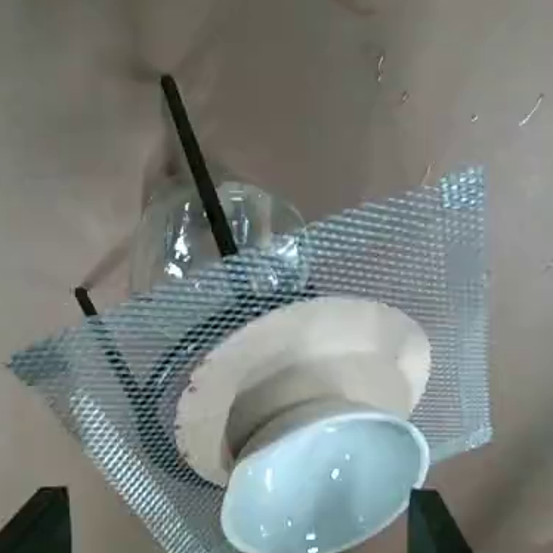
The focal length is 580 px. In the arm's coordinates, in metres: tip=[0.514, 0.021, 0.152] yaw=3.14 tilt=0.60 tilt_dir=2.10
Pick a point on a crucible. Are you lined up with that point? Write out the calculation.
Crucible: pixel (315, 488)
Where the gripper would land if lowered vertically: (239, 486)
Gap right in the image ≈ 0.024 m
Gap up in the image ≈ -0.012 m
Image right, in the arm's axes = (cos(yaw), sin(yaw)) = (cos(3.14), sin(3.14)) = (-1.000, 0.002)
Image up, in the arm's axes = (-sin(yaw), cos(yaw)) = (-0.002, -1.000)
Move = gap right * image right + gap up * image up = 0.024 * (-1.000, 0.002) + (-0.012) * (-0.002, -1.000) = (-0.024, 0.012) m
Goal = tip + move = (0.514, 0.021) + (-0.024, 0.012) = (0.490, 0.033) m
Length of the move = sqrt((-0.024)^2 + 0.012^2) = 0.027 m
Lined up (within 0.02 m)? 0.027 >= 0.02, so no
